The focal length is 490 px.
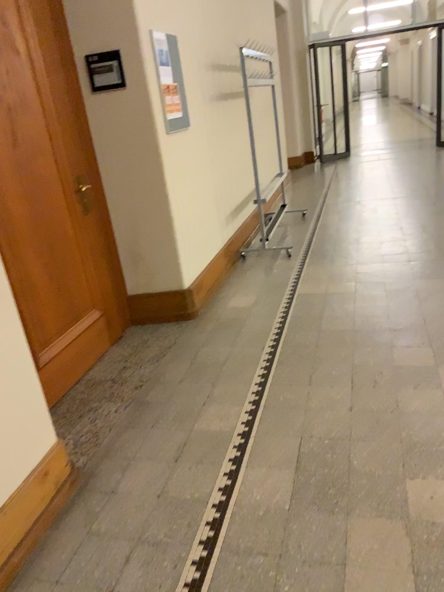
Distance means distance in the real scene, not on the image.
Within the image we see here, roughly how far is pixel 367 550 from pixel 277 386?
1.03 m

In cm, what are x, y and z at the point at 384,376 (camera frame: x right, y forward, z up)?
(81, 245, -43)

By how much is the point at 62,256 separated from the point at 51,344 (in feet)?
1.62

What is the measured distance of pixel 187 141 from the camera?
139 inches

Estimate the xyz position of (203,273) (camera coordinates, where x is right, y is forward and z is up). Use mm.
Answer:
(-136, 3828, 129)

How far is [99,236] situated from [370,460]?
2.08 m

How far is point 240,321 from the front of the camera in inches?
130

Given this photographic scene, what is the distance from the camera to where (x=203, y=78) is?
396 centimetres

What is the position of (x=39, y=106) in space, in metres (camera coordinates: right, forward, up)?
(-0.95, 2.57, 0.95)

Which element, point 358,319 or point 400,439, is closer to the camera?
point 400,439

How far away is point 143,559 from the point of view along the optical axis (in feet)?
5.35

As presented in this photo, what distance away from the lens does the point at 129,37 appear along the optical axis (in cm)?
285

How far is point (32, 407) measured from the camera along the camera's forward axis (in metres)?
1.82

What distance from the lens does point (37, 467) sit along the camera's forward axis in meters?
1.83

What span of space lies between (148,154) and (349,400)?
189cm

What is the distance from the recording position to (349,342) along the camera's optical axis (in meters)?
2.83

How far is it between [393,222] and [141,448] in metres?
3.75

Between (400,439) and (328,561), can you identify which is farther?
(400,439)

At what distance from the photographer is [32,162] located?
8.23ft

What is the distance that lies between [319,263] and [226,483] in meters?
2.58

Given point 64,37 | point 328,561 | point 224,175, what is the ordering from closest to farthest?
point 328,561 → point 64,37 → point 224,175

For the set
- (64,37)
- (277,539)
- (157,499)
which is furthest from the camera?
(64,37)

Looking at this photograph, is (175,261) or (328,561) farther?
(175,261)
